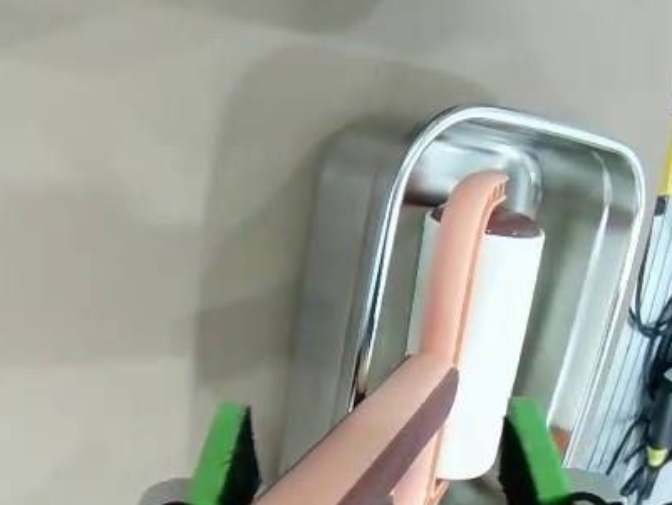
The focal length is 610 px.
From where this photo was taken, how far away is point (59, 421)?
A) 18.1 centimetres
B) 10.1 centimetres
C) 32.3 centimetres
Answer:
A) 18.1 centimetres
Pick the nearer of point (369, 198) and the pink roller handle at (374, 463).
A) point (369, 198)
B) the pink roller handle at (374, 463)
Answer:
B) the pink roller handle at (374, 463)
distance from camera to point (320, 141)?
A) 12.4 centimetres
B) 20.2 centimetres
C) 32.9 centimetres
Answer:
B) 20.2 centimetres
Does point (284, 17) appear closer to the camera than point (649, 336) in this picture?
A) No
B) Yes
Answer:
B) Yes
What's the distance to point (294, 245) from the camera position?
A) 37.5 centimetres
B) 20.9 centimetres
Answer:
B) 20.9 centimetres
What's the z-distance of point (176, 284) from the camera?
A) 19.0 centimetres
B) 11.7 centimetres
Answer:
A) 19.0 centimetres
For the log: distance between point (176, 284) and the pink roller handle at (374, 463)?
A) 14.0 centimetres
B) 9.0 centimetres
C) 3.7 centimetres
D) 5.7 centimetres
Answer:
B) 9.0 centimetres
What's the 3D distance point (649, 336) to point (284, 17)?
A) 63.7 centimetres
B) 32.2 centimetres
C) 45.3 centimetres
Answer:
A) 63.7 centimetres
